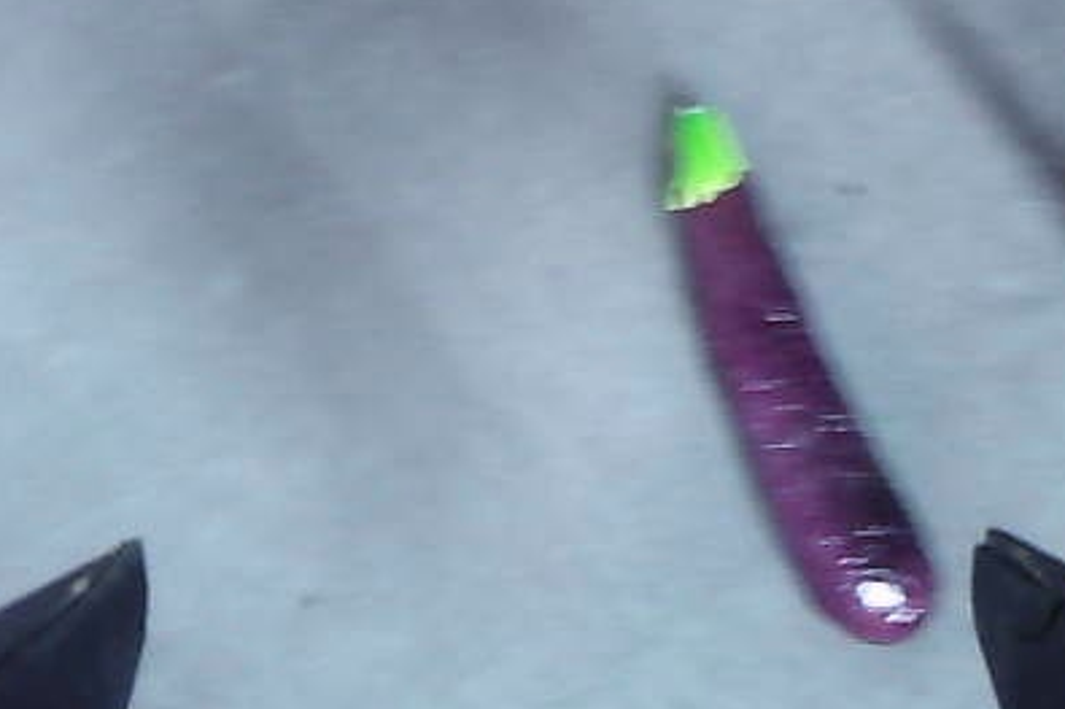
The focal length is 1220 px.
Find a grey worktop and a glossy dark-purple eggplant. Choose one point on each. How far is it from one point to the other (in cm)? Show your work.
Grey worktop: pixel (222, 225), depth ≈ 40.9 cm
Glossy dark-purple eggplant: pixel (796, 400), depth ≈ 36.6 cm
Difference across the image ≈ 19.2 cm
Depth difference = 40.9 − 36.6 = 4.3 cm
Straight-line distance = √(difference across the image² + depth difference²) = √(19.2² + 4.3²) = 19.7 cm
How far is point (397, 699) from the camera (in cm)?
38.4
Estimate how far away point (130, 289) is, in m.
0.406
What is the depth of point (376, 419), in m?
0.398
